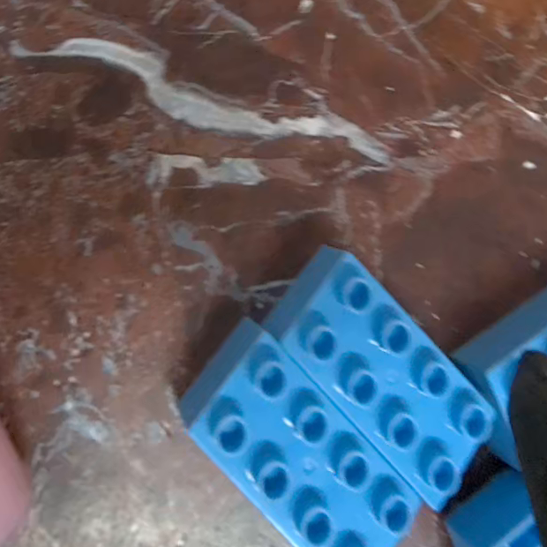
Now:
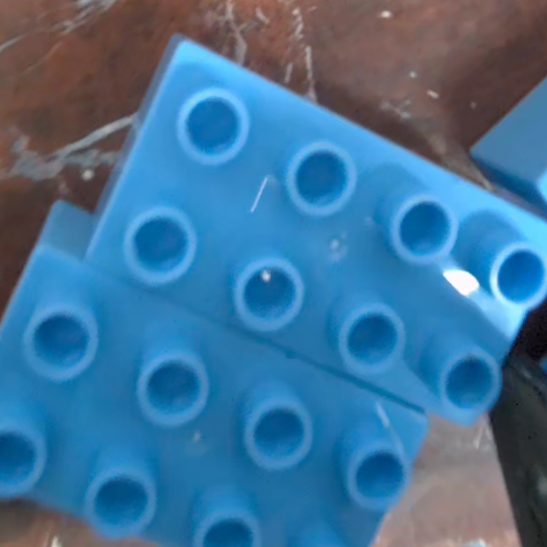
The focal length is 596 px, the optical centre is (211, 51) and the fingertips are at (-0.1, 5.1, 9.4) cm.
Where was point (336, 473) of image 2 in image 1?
[376, 508]
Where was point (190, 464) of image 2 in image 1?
[309, 475]
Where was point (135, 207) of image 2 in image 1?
[316, 323]
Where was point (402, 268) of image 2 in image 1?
[423, 399]
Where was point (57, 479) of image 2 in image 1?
[248, 458]
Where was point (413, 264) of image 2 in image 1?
[429, 398]
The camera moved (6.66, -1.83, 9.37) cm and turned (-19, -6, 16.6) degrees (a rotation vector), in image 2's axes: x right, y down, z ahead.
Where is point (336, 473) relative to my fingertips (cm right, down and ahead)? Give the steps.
In image 1: (376, 508)
Lens distortion: small
With the camera's turn undone = (376, 508) rotated by (19, 6, -16.6) degrees = (498, 201)
Disparity in y = 201 - 473 = -272 px
Pixels from centre = 201 - 51 = 150 px
Depth = (focal length * move down - pixels from centre * move ahead) / disparity = (596 * (-1.83) - 150 * 9.37) / (-272) = (-1090.68 - 1405.5) / (-272) = -2496.18 / (-272) = 9.2 cm
Right of the camera: about 1.9 cm
Down from the camera: about 6.1 cm
Offset = (right, down, depth) - fingertips = (1.9, 6.1, 9.2) - (-0.1, 5.1, 9.4) = (2.0, 1.0, -0.2) cm
Would the fingertips close on that exact spot? yes
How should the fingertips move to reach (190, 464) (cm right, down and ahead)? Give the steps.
In image 1: (309, 475)
Lens distortion: small
With the camera's turn undone = (309, 475) rotated by (19, 6, -16.6) degrees = (433, 190)
Disparity in y = 190 - 464 = -274 px
Pixels from centre = 190 - 51 = 139 px
Depth = (focal length * move down - pixels from centre * move ahead) / disparity = (596 * (-1.83) - 139 * 9.37) / (-274) = (-1090.68 - 1302.43) / (-274) = -2393.11 / (-274) = 8.7 cm
Right of the camera: about -0.3 cm
Down from the camera: about 5.7 cm
Offset = (right, down, depth) - fingertips = (-0.3, 5.7, 8.7) - (-0.1, 5.1, 9.4) = (-0.2, 0.6, -0.7) cm
Would the fingertips close on that exact spot? yes
